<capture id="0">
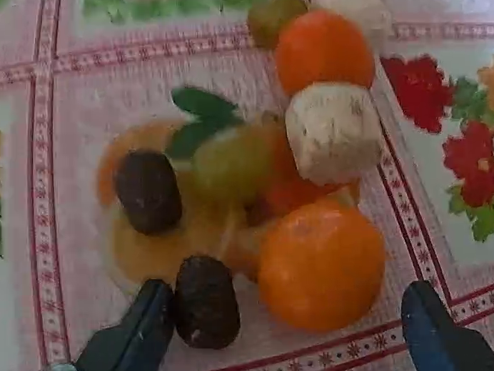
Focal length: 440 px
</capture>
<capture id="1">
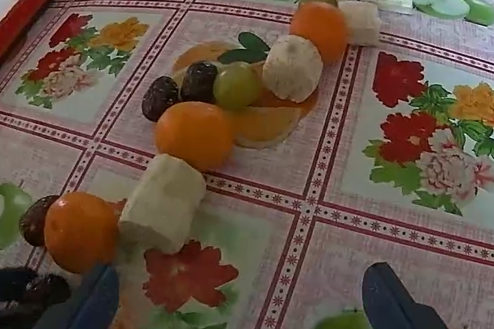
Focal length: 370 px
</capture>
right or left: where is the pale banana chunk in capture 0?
right
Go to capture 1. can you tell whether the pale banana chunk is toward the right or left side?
left
